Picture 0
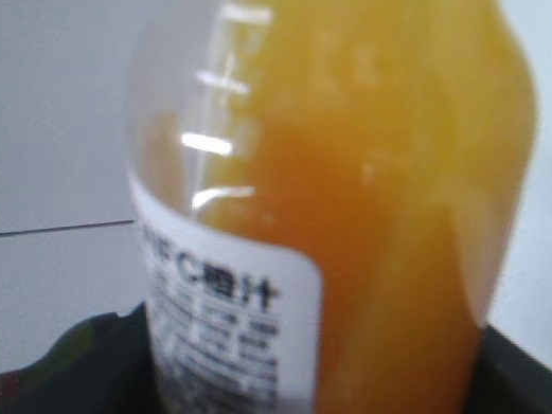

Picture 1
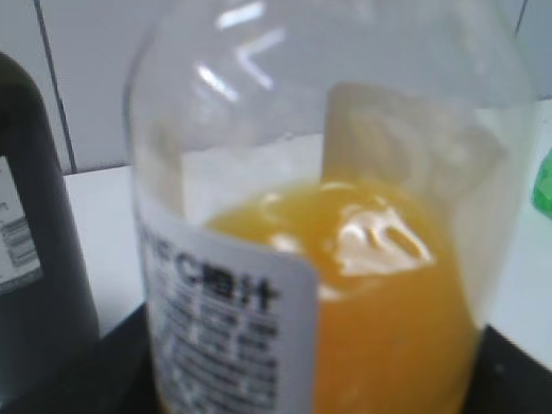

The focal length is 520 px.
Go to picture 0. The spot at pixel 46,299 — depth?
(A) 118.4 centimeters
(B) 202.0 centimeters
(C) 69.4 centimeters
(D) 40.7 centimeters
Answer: D
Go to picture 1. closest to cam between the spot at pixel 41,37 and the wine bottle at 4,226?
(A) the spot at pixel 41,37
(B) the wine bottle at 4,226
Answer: B
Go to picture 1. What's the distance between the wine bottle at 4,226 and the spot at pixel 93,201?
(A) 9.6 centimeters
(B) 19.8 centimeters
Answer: B
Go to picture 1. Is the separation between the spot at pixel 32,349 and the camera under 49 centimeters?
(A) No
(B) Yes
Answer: B
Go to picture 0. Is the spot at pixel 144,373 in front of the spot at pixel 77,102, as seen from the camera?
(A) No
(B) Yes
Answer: B
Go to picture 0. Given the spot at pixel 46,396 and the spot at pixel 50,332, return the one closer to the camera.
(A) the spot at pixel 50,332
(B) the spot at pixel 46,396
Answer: B
